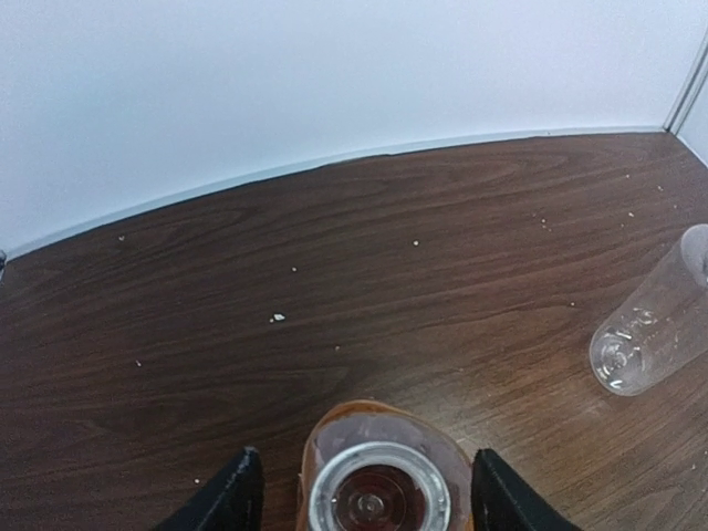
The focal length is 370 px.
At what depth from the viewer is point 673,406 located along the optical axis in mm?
235

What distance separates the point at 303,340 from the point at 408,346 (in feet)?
0.263

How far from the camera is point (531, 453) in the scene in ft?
0.743

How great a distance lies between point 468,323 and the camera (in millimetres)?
288

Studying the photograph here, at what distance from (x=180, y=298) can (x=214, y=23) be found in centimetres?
25.2

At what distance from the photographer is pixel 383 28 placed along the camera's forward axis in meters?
0.315

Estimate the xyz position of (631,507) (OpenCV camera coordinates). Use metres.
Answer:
(0.201, 0.173, 0.193)

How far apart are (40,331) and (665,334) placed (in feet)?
1.743

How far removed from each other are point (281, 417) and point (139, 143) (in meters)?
0.311

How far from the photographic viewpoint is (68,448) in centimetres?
21.6

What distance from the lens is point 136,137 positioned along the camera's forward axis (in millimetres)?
322

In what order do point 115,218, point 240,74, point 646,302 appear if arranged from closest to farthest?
point 646,302 → point 240,74 → point 115,218

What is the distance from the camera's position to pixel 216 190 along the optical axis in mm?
382

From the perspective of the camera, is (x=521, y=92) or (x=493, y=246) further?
(x=521, y=92)

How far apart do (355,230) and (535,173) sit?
0.235m

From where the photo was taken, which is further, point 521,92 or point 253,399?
point 521,92

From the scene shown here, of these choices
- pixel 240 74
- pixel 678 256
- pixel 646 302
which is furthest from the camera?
pixel 240 74

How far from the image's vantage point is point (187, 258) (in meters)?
0.327

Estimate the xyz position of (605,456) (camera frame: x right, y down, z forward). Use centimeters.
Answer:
(18.3, 13.6, 21.9)

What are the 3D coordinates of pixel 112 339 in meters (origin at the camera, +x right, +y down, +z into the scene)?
(-0.224, 0.055, 0.277)

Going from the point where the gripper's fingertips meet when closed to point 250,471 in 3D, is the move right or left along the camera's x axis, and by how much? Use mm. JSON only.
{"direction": "left", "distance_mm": 31}

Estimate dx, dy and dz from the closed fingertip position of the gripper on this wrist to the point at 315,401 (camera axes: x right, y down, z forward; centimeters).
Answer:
(-3.5, 3.5, 15.9)

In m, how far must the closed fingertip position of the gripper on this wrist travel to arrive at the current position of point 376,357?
0.179

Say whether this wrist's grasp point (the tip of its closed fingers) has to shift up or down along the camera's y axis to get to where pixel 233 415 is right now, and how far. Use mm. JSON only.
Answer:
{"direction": "down", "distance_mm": 47}

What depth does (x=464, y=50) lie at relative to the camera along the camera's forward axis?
354 millimetres
